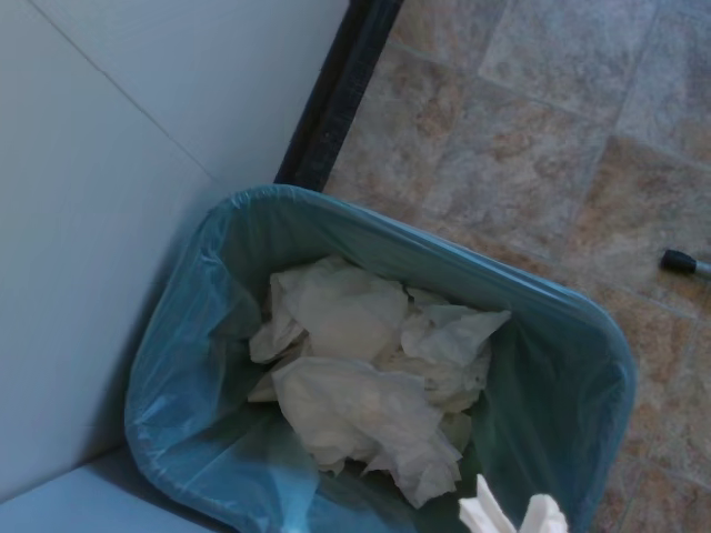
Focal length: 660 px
Pixel (563, 116) and the trash bin at (384, 229): which is further from the camera?
pixel (563, 116)
Of the two, pixel (528, 364) and pixel (660, 352), which one is farther back?
pixel (660, 352)
Relative to the camera, is pixel (251, 340) nearer than pixel (401, 169)? True or false?
True.
Give me the depth of pixel (171, 393). Measure in m. Just the number.
0.640
